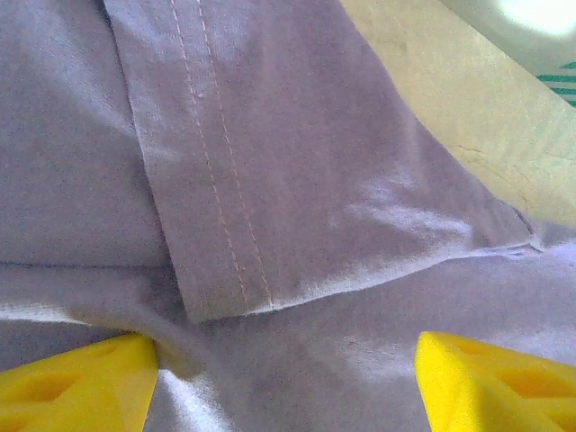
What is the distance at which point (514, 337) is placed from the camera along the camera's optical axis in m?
0.142

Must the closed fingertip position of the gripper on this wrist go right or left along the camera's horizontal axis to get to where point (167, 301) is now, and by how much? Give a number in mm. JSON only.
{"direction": "left", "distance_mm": 33}

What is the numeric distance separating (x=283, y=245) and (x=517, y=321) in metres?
0.108

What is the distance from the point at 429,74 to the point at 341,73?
0.038 meters

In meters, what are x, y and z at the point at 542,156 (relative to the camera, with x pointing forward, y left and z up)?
(0.148, -0.109, 0.026)

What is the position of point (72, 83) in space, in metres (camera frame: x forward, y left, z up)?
(0.090, 0.054, 0.034)

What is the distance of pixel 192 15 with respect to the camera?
0.100 m

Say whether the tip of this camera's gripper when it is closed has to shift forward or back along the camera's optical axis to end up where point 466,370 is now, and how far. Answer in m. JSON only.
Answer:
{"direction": "back", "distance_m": 0.023}

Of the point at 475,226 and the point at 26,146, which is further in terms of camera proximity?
the point at 475,226

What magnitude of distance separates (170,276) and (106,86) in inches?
2.12

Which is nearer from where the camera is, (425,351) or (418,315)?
(425,351)

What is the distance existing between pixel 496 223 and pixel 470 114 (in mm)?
43

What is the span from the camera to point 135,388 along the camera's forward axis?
81 millimetres

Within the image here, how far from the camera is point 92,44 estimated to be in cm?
9.2

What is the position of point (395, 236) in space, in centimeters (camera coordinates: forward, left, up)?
(11.4, -3.6, -0.6)

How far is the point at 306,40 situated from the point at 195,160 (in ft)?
0.174

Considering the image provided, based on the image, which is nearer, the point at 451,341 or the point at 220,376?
the point at 451,341

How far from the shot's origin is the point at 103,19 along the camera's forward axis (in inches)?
3.65

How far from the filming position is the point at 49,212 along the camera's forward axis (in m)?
0.088

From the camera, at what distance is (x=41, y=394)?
71 mm

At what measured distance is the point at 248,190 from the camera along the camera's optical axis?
10.2 cm

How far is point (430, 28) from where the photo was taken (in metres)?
0.129

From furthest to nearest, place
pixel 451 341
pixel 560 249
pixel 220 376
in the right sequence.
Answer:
pixel 560 249
pixel 220 376
pixel 451 341

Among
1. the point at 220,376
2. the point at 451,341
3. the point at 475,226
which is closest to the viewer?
the point at 451,341

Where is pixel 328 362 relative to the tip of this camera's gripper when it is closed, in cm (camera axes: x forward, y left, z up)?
(2.1, -1.4, -1.2)

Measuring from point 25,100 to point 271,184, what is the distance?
0.216 ft

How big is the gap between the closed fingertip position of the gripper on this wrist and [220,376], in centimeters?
2.4
